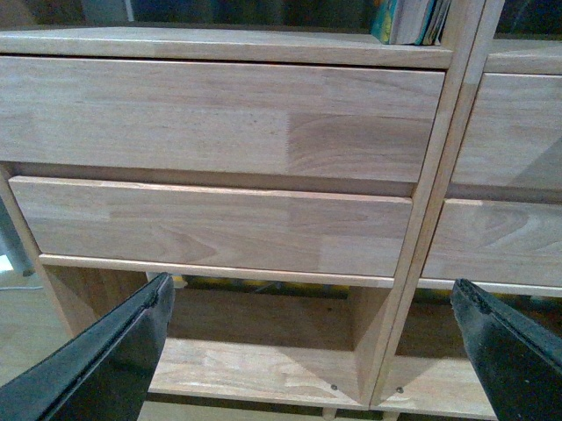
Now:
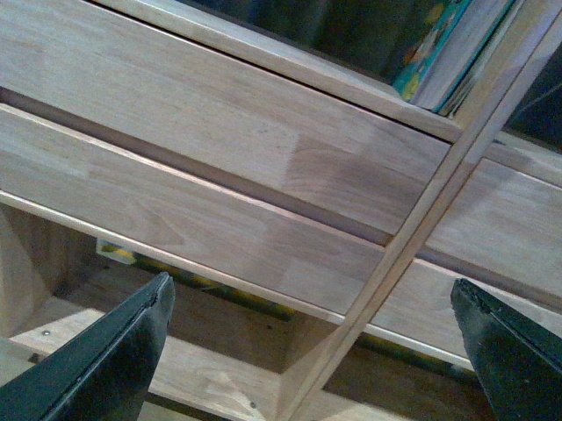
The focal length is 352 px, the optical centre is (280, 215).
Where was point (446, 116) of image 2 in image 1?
[432, 44]
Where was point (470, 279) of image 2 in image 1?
[512, 203]
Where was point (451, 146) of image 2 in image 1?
[446, 72]
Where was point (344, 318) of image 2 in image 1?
[394, 280]
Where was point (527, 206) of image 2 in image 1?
[550, 108]
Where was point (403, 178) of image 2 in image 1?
[406, 122]
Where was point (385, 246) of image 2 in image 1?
[411, 197]
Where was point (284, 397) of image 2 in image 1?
[362, 372]
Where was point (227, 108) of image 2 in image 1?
[211, 111]
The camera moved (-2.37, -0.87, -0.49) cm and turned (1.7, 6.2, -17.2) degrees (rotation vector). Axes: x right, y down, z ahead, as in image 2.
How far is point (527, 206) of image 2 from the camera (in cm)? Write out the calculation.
Match in image 1: (550, 108)
Lens distortion: small
With the camera's turn undone = (550, 108) rotated by (-1.7, -6.2, 17.2) degrees = (509, 199)
Disparity in x = 509 - 527 = -18 px
Pixels from centre = 509 - 280 = 229 px
Depth = (focal length * move right - pixels from centre * move ahead) / disparity = (352 * (-2.37) - 229 * (-0.49)) / (-18) = (-834.24 - (-112.21)) / (-18) = -722.03 / (-18) = 40.1 cm
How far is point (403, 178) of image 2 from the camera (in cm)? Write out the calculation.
Match in image 1: (406, 122)
Lens distortion: small
With the camera's turn undone = (406, 122) rotated by (-1.7, -6.2, 17.2) degrees = (384, 170)
Disparity in x = 384 - 403 = -19 px
Pixels from centre = 384 - 280 = 104 px
Depth = (focal length * move right - pixels from centre * move ahead) / disparity = (352 * (-2.37) - 104 * (-0.49)) / (-19) = (-834.24 - (-50.96)) / (-19) = -783.28 / (-19) = 41.2 cm
